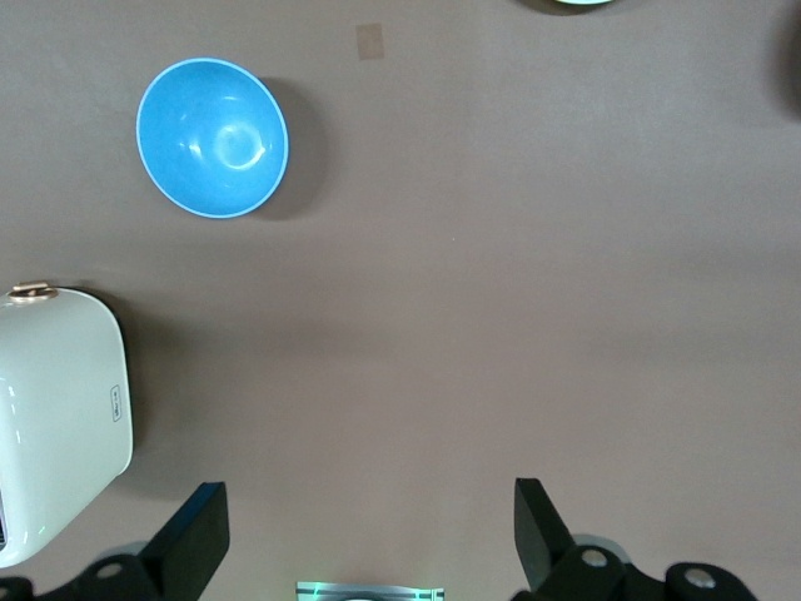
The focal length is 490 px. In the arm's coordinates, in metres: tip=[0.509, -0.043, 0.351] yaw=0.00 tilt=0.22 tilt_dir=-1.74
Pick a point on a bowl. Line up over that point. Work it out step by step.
Bowl: pixel (213, 138)
Where the gripper would land: (405, 262)
Gap right in the image ≈ -0.183 m
Gap up in the image ≈ 0.128 m
Image right, in the arm's axes = (cos(yaw), sin(yaw)) = (cos(0.00), sin(0.00)) = (1.000, 0.000)
Image up, in the arm's axes = (-sin(yaw), cos(yaw)) = (0.000, 1.000)
Move = gap right × image right + gap up × image up = -0.183 × (1.000, 0.000) + 0.128 × (0.000, 1.000) = (-0.183, 0.128) m
Target = tip + move = (0.509, -0.043) + (-0.183, 0.128) = (0.326, 0.085) m
Distance to move = √((-0.183)² + 0.128²) = 0.223 m
Lined up before moving (within 0.02 m)? 0.223 ≥ 0.02, so no
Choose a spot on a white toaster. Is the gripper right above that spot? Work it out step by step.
White toaster: pixel (65, 400)
Where the gripper would land: (405, 262)
Gap right in the image ≈ -0.308 m
Gap up in the image ≈ -0.097 m
Image right, in the arm's axes = (cos(yaw), sin(yaw)) = (cos(0.00), sin(0.00)) = (1.000, 0.000)
Image up, in the arm's axes = (-sin(yaw), cos(yaw)) = (0.000, 1.000)
Move = gap right × image right + gap up × image up = -0.308 × (1.000, 0.000) + (-0.097) × (0.000, 1.000) = (-0.308, -0.097) m
Target = tip + move = (0.509, -0.043) + (-0.308, -0.097) = (0.201, -0.140) m
Distance to move = √((-0.308)² + (-0.097)²) = 0.323 m
Lined up (within 0.02 m)? 0.323 ≥ 0.02, so no
